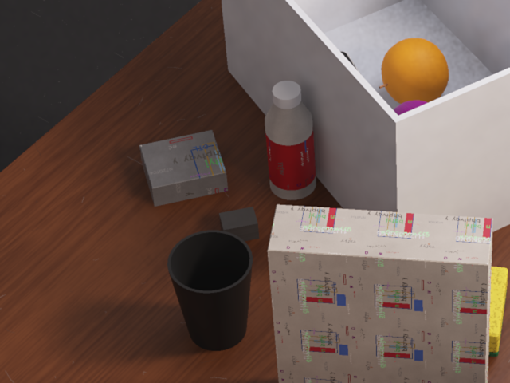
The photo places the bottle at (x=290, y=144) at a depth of 7.0 ft.
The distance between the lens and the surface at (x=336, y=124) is 6.9 ft.
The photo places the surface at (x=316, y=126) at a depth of 7.1 ft.
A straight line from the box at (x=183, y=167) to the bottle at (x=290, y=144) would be 0.4 ft long.
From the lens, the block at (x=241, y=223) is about 7.0 ft away.
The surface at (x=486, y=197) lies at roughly 6.9 ft from the camera.
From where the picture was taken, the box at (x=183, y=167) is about 7.2 ft away.
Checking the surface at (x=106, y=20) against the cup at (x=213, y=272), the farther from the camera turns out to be the surface at (x=106, y=20).
